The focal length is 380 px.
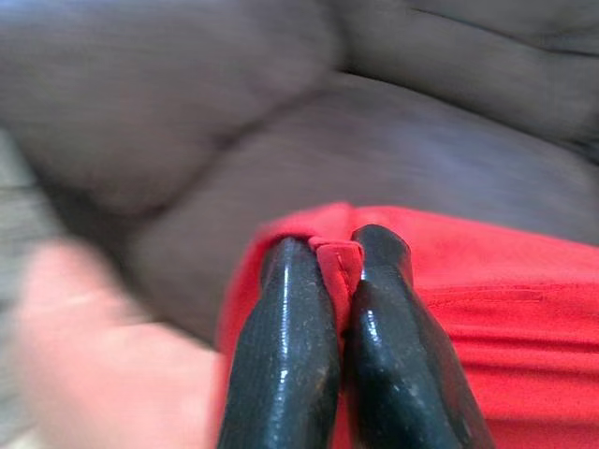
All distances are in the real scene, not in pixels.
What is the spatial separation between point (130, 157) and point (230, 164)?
0.12 metres

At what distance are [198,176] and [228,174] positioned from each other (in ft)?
0.15

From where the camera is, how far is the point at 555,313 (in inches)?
3.92

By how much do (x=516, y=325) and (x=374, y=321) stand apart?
0.193 feet

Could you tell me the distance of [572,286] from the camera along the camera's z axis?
0.322 feet

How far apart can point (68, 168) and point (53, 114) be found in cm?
5.3

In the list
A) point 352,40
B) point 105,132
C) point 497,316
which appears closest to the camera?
point 497,316

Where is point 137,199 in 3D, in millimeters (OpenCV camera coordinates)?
(-170, -26, 391)

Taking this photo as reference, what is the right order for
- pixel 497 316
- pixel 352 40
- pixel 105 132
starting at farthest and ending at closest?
1. pixel 352 40
2. pixel 105 132
3. pixel 497 316

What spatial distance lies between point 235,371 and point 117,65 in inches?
16.09

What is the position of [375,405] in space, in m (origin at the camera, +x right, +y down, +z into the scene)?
(0.011, 0.027, 0.056)

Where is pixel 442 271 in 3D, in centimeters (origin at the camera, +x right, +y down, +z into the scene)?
(3.7, 1.2, 10.0)

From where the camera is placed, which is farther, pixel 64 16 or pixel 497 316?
pixel 64 16

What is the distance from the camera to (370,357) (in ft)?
0.19

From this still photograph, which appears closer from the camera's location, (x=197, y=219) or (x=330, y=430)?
(x=330, y=430)

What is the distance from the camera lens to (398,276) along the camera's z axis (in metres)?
0.07

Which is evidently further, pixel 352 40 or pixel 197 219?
pixel 352 40

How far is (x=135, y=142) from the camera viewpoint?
0.37 m

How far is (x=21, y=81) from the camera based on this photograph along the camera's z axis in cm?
35.6

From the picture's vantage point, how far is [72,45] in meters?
0.37

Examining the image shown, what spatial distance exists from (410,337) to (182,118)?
0.40m

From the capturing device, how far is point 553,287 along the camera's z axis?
9.9cm

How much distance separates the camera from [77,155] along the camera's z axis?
1.202 feet
